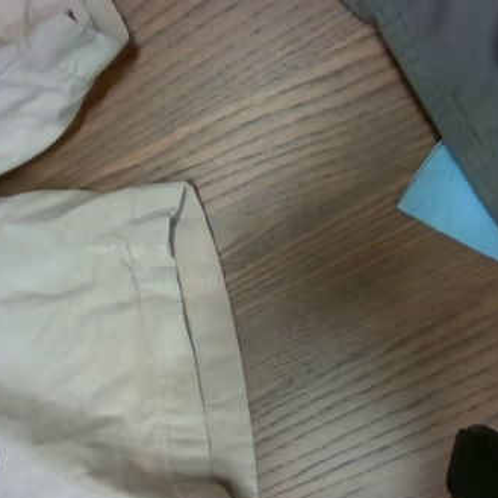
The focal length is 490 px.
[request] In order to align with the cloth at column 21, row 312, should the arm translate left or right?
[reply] Left, judging by the image.
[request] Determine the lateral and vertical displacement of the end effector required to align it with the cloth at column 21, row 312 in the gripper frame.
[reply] You'd move 13.2 cm left and 8.7 cm down.
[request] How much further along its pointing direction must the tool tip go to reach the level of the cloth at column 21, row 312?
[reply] The cloth at column 21, row 312: 20.8 cm.
